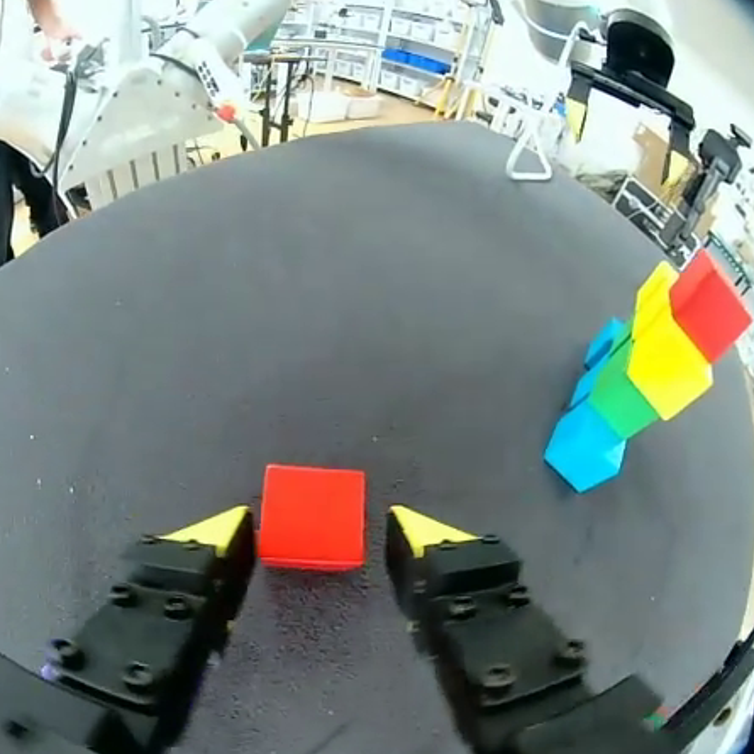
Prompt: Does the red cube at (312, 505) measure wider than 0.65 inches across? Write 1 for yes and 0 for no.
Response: 1

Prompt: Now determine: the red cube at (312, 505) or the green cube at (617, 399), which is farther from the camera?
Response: green cube

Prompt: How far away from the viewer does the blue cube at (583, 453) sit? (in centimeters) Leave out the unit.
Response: 13.2

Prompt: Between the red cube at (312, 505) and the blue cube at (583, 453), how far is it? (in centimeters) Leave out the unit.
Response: 12.5

